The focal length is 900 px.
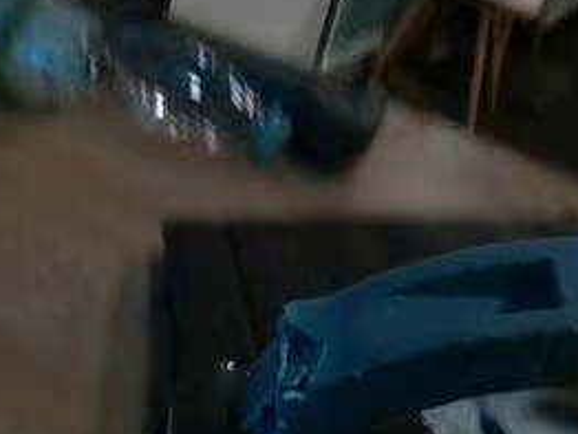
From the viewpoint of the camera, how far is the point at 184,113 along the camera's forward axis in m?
0.458

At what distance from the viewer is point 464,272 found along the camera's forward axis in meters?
0.079

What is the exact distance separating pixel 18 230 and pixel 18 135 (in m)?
0.084

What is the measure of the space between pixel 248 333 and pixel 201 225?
80mm

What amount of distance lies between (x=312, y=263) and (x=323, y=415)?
0.250m

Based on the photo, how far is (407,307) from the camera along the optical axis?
0.262 ft

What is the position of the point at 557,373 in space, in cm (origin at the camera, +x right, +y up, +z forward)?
(2.2, -1.3, 7.5)

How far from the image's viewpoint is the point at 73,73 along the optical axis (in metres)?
0.431

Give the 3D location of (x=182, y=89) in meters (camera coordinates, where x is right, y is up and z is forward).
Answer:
(-0.055, 0.065, 0.458)

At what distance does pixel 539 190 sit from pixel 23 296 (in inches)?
12.39

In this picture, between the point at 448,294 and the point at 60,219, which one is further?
the point at 60,219

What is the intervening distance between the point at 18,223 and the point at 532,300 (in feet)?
1.022

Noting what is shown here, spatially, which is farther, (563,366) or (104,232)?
(104,232)

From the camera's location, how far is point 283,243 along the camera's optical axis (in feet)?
1.123

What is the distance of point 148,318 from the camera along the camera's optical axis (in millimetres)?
327

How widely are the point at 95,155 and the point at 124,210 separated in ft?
0.159

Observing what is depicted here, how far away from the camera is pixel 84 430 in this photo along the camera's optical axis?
26.7 centimetres

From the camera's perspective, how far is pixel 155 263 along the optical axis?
359 mm

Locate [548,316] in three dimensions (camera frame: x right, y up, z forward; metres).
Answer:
(0.020, -0.008, 0.072)

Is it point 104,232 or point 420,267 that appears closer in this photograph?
point 420,267

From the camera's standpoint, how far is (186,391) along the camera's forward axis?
91 millimetres
